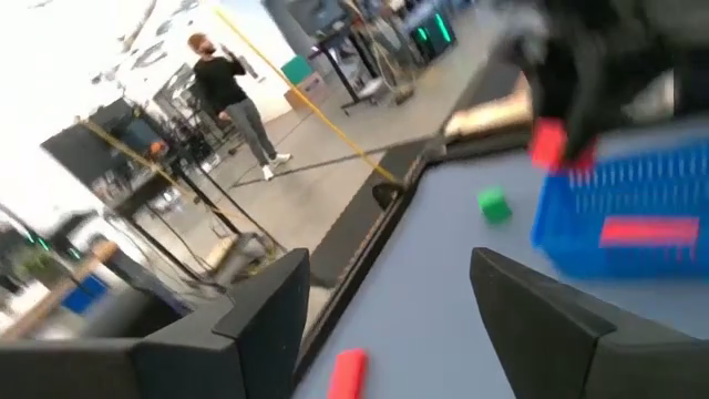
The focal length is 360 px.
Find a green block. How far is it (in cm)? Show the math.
Location: (495, 211)
Edges: (487, 190), (500, 222)
Apparent size = √((500 - 487)² + (222 - 190)²) = 35 px
Physical size ≈ 4.2 cm
Depth = focal length · physical size / apparent size = 360 · 4.2 / 35 = 43.2 cm
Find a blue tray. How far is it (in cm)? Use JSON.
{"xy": [654, 183], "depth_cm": 32.5}
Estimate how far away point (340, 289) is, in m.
0.48
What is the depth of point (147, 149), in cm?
259.7
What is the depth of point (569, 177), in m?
0.36
